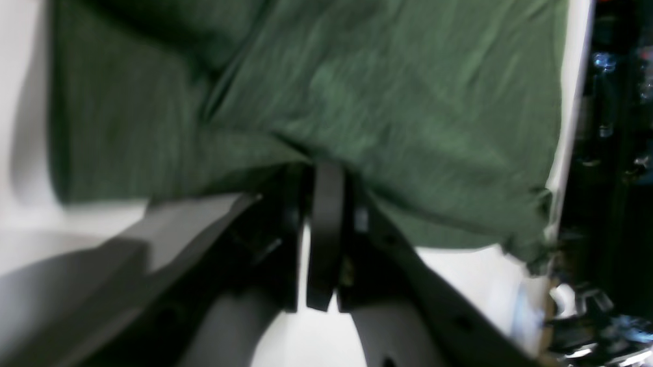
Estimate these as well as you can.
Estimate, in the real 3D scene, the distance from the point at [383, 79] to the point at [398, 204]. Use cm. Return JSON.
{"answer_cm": 6.6}

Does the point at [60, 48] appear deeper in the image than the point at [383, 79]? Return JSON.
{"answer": false}

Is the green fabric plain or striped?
Plain

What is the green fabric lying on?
A pale, whitish surface

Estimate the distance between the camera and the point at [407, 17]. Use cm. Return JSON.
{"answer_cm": 18.7}

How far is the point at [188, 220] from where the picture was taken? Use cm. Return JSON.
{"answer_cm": 10.5}

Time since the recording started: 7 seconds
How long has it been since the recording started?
It has been 7 seconds since the recording started.

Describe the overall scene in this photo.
A rumpled dark green piece of fabric lies on a pale surface, with dark gripper jaws reaching in from the bottom of the view. The picture is blurry, and a dark, cluttered area shows along the right side.

